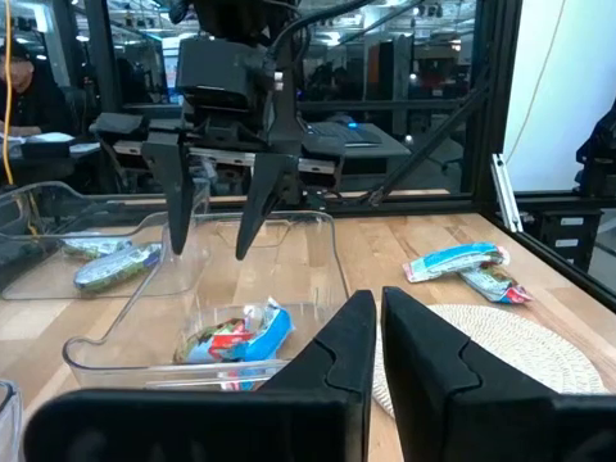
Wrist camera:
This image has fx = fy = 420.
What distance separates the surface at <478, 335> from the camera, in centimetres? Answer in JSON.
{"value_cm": 39.3}

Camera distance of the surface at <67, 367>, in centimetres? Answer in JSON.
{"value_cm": 38.3}

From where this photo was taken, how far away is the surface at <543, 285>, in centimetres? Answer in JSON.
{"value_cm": 49.8}

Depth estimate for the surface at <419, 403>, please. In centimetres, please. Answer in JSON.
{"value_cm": 7.3}

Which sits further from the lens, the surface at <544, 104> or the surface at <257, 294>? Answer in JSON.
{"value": "surface at <544, 104>"}

